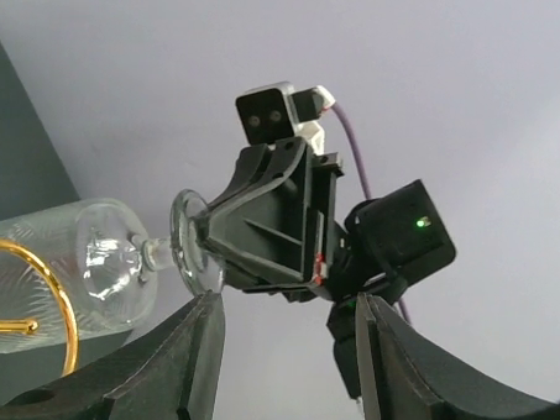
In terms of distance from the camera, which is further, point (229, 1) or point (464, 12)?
point (229, 1)

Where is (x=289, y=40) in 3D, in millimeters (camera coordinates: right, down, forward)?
(13, -203, 595)

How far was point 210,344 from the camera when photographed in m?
0.128

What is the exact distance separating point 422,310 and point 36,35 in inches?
24.44

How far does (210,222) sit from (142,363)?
160 millimetres

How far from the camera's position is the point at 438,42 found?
0.562 metres

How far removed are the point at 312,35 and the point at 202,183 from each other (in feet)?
0.778

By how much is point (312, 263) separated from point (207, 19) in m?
0.415

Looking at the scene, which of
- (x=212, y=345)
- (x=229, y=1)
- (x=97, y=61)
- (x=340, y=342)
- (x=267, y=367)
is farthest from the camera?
(x=267, y=367)

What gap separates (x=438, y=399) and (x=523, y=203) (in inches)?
23.39

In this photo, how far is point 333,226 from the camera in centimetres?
33.4

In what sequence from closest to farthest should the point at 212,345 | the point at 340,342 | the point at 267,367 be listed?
the point at 212,345 → the point at 340,342 → the point at 267,367

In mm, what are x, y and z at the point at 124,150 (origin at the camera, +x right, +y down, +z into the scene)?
(-208, -79, 671)

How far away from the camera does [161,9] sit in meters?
0.612

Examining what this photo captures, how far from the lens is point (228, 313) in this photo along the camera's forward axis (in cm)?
71.6

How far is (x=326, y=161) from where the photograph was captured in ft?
1.110

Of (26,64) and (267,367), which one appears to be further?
(267,367)

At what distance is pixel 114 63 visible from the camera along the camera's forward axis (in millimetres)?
640

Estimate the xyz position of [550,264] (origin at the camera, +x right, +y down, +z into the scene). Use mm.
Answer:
(352, 71, 603)

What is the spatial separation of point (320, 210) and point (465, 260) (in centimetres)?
36.5

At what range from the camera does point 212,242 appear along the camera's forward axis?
0.249 meters

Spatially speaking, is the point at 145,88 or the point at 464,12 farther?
the point at 145,88

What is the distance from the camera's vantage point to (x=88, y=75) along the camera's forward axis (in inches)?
25.60
